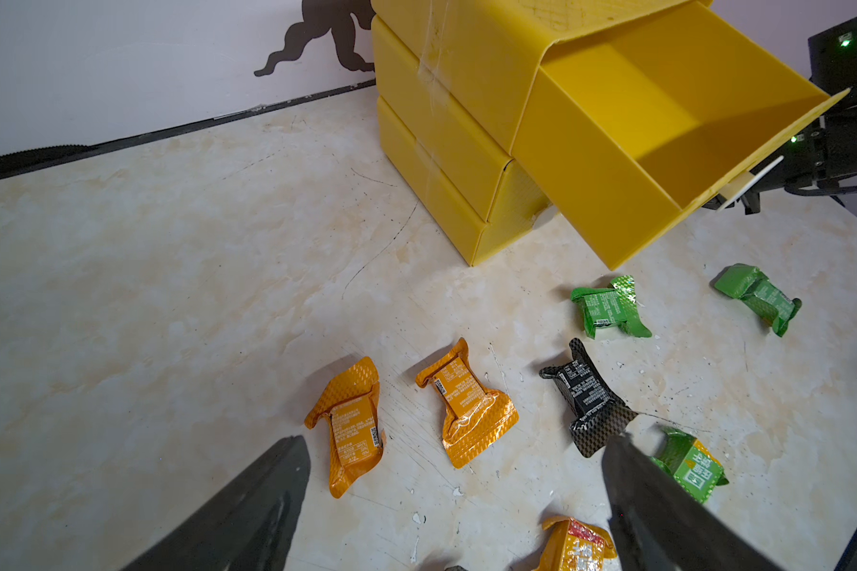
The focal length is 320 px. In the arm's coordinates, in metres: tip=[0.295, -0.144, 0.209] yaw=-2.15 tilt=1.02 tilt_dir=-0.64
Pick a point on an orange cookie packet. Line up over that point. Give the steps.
Orange cookie packet: at (350, 426)
Going straight down, the gripper lands at: (423, 472)
Gap right in the image ≈ -0.061 m
Gap up in the image ≈ 0.029 m
Image right, in the arm's axes = (cos(yaw), sin(yaw)) = (cos(-2.15), sin(-2.15)) = (-0.547, -0.837)
Image up, in the arm's axes = (-sin(yaw), cos(yaw)) = (0.837, -0.547)
Move = gap right × image right + gap up × image up = -0.061 × (-0.547, -0.837) + 0.029 × (0.837, -0.547) = (0.058, 0.035) m
New position = tip + move = (0.295, -0.144) + (0.058, 0.035) = (0.353, -0.109) m
Distance to move = √(0.058² + 0.035²) = 0.068 m
Already lined up (within 0.02 m)? 0.068 ≥ 0.02, so no
